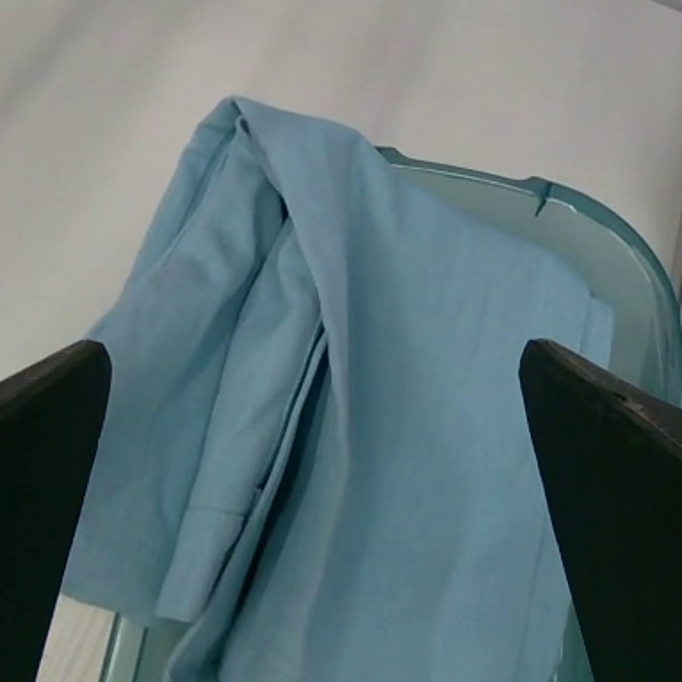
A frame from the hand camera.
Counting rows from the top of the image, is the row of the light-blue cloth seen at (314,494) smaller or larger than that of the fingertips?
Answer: larger
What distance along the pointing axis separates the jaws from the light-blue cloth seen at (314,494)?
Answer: 2.9 centimeters
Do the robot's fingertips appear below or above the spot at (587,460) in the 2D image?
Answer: above
